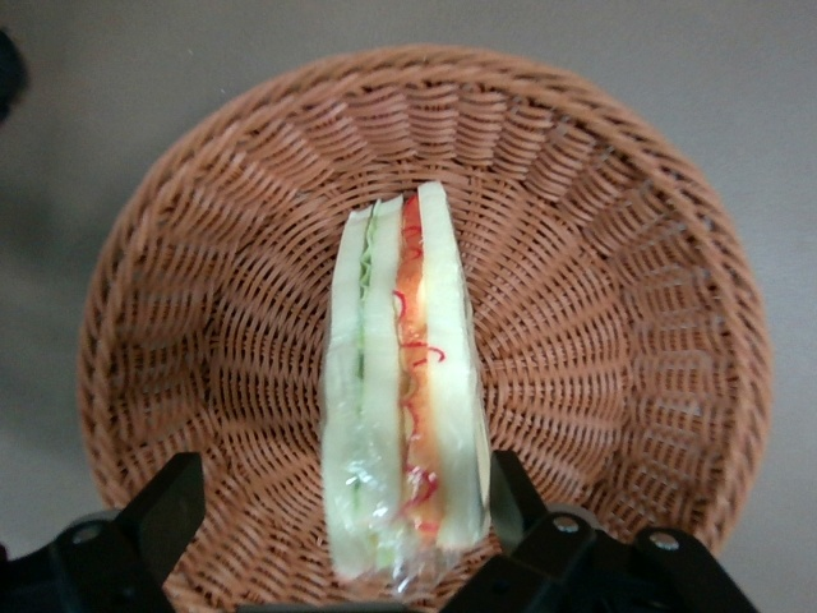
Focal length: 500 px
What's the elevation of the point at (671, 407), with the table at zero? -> ~2.9 centimetres
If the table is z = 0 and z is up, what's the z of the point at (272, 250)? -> ~1.8 centimetres
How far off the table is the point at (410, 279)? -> ~6.4 centimetres
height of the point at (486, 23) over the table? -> ~0.0 centimetres
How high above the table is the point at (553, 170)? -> ~3.0 centimetres
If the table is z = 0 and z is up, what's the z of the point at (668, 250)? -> ~3.9 centimetres
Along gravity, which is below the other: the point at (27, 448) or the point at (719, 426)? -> the point at (27, 448)
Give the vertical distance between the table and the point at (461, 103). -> ~4.3 centimetres
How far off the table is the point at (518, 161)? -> ~2.7 centimetres
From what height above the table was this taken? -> ~25.4 centimetres
